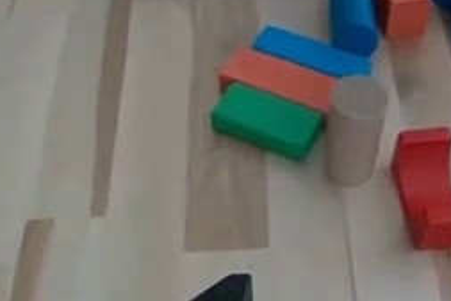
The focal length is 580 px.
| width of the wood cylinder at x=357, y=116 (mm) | 29 |
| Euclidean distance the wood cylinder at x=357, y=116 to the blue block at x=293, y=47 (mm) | 111 |
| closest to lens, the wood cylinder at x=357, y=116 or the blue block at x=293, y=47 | wood cylinder |
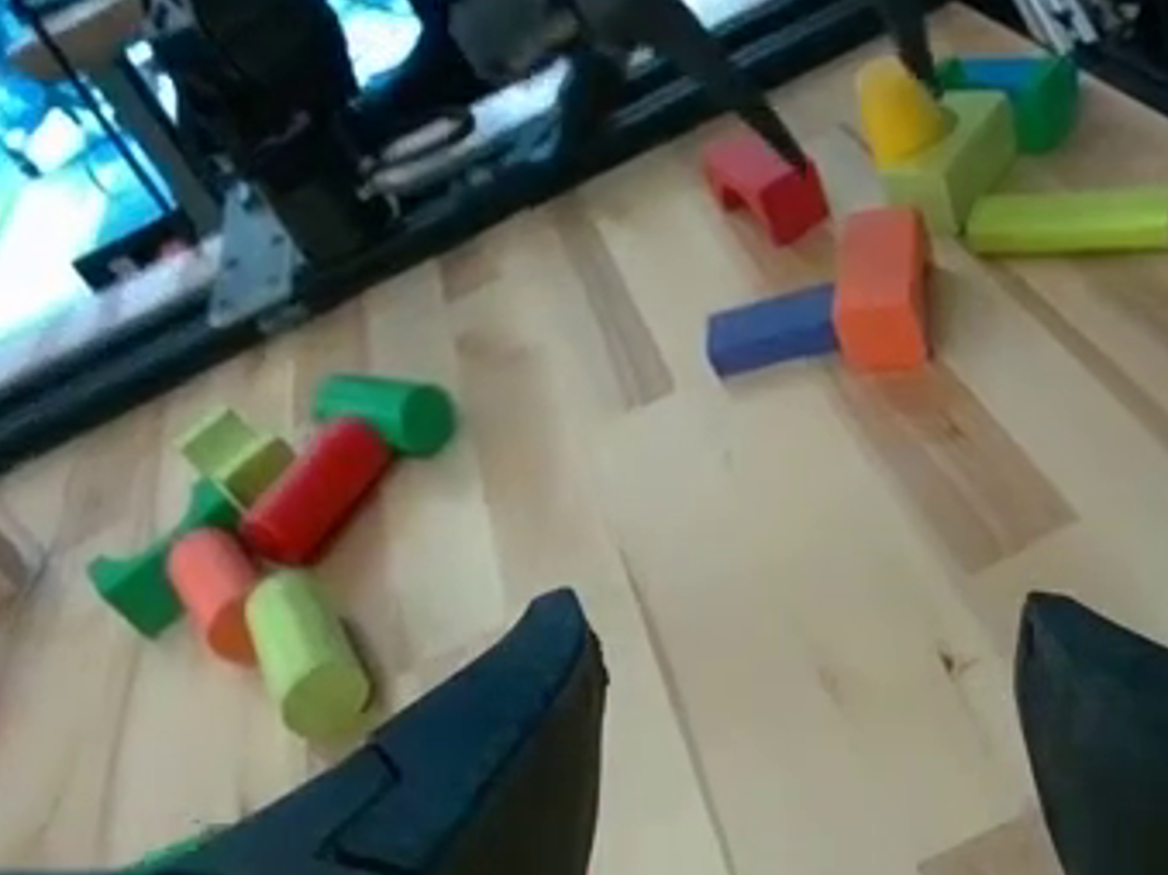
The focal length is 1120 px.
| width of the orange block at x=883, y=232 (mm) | 32 |
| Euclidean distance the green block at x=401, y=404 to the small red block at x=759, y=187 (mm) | 176 |
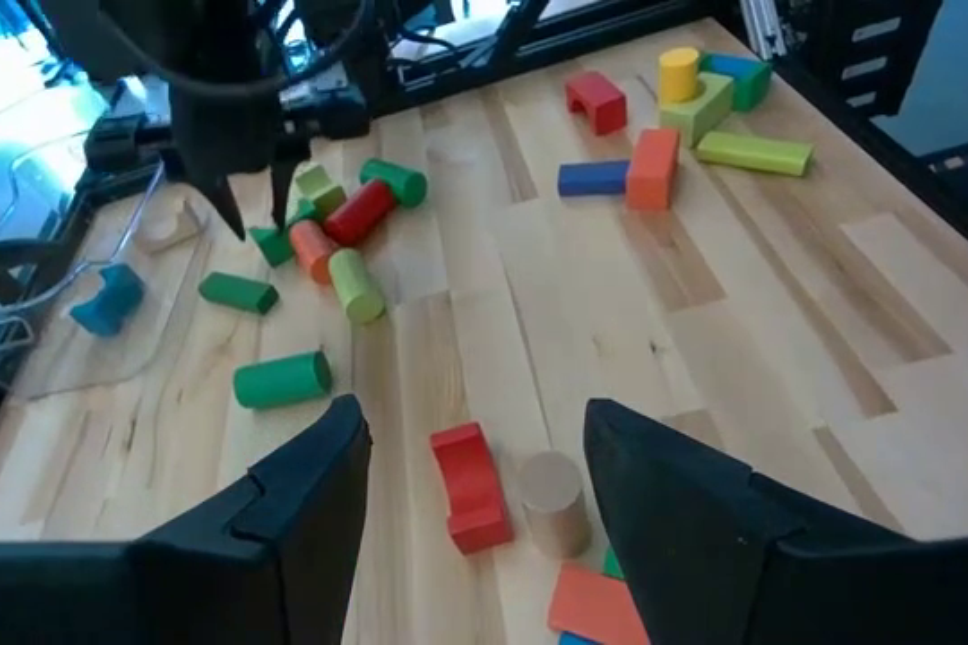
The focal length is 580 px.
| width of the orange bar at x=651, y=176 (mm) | 31 |
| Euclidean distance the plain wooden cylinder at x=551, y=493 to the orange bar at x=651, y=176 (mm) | 268 |
